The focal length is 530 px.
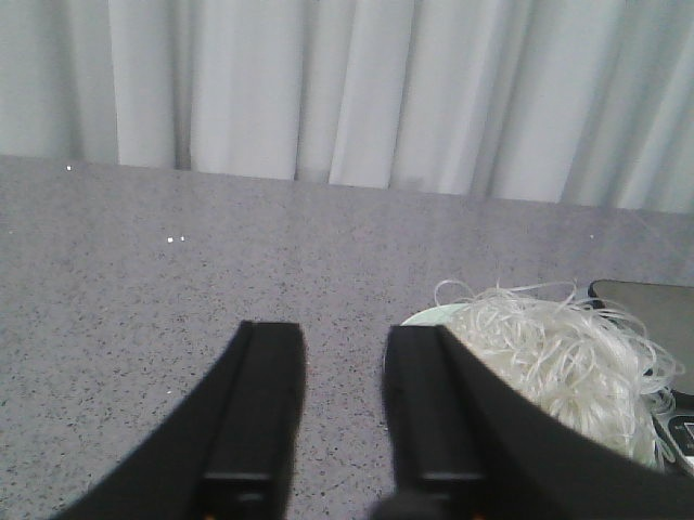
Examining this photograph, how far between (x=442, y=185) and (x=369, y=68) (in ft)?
0.619

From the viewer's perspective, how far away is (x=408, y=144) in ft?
2.336

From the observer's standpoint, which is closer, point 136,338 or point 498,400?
point 498,400

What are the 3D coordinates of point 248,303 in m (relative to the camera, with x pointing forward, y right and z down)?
(0.454, -0.085, 0.058)

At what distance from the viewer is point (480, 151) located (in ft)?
2.363

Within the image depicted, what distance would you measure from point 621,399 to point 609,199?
0.498 meters

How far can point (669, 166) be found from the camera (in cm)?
73.5

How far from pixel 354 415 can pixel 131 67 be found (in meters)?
0.497

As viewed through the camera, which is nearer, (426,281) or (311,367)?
(311,367)

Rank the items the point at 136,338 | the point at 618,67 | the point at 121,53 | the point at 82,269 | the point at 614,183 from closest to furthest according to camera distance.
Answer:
the point at 136,338 < the point at 82,269 < the point at 121,53 < the point at 618,67 < the point at 614,183

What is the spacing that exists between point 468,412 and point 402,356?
20mm

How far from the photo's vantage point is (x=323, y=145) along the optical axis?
2.302 feet

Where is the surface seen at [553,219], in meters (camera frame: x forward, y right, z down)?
(0.683, 0.263, -0.021)

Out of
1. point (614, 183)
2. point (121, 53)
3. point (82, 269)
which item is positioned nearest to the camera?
point (82, 269)

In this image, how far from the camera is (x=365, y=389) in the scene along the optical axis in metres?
0.381

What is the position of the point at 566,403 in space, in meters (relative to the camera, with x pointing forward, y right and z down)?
(0.320, 0.130, 0.100)

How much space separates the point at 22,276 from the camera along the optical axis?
45.6 centimetres

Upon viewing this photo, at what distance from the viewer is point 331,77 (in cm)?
66.1

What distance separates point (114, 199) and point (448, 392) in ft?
1.917

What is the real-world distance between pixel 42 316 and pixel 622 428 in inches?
16.23

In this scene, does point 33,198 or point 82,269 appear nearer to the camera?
point 82,269

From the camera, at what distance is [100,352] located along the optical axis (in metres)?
0.386

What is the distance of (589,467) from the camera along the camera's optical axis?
0.219ft
